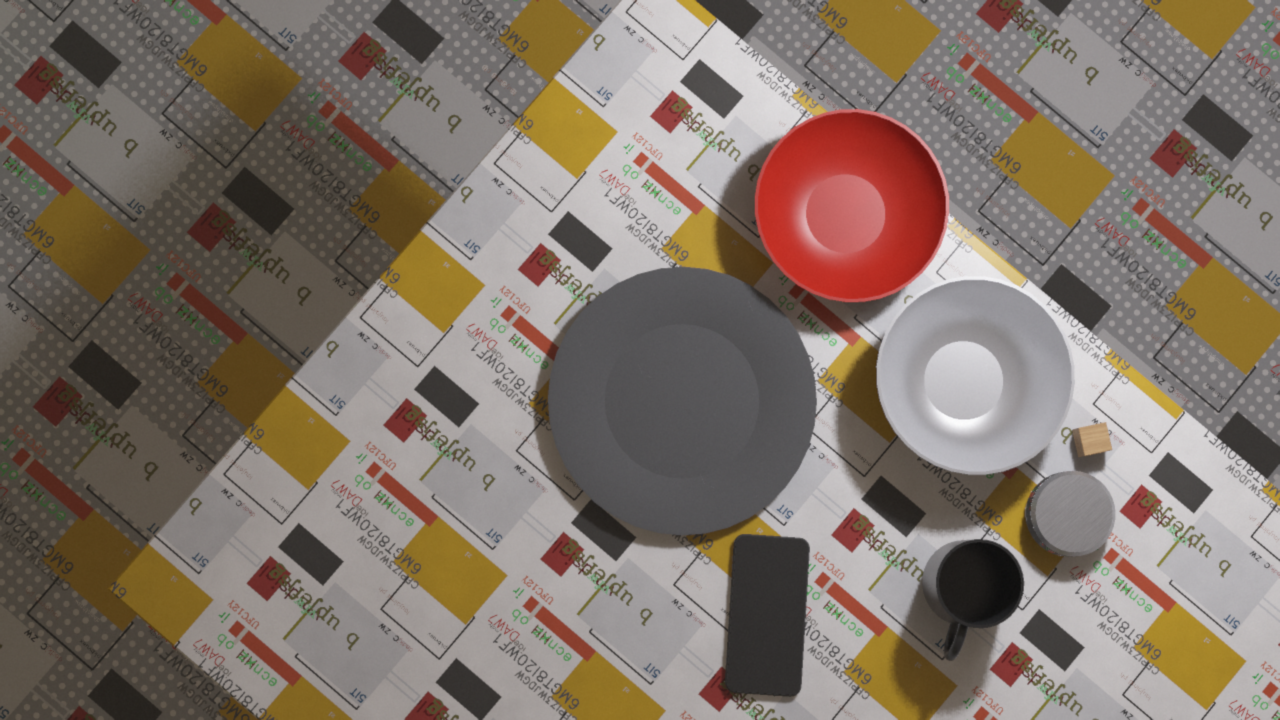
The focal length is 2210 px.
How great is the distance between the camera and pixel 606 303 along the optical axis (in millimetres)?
2219

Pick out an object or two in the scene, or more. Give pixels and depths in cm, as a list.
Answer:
- block (1092, 439): 220.6 cm
- phone (767, 615): 220.1 cm

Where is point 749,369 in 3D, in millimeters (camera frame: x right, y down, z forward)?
(111, 10, 2228)

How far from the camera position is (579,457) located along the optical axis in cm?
220.5

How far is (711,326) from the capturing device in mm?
2230

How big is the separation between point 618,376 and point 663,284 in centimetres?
10.3

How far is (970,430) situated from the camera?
2.225 metres

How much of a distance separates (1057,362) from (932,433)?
0.142 meters

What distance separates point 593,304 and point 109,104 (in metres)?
1.028

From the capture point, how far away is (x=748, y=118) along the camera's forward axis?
225.6 cm

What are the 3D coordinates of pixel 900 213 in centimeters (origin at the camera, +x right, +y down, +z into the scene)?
(26.5, -14.9, 224.3)

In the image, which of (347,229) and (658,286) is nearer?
(658,286)

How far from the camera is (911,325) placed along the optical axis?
2209mm

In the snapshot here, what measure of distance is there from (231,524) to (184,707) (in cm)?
75.8

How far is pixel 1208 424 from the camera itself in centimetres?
295.1

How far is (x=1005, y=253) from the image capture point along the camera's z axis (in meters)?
2.965
